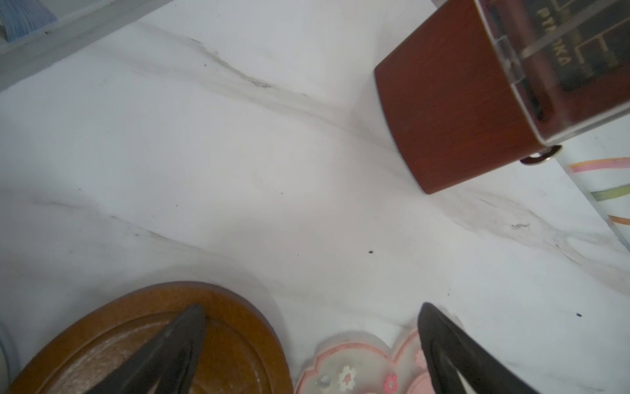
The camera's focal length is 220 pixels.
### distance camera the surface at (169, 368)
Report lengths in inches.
2.9 in

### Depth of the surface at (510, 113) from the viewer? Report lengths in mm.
100 mm

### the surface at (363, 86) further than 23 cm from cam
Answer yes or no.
no

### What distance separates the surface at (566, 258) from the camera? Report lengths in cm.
18.5 cm

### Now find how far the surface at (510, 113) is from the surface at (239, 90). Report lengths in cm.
13.7 cm

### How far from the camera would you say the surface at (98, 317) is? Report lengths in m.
0.086 m

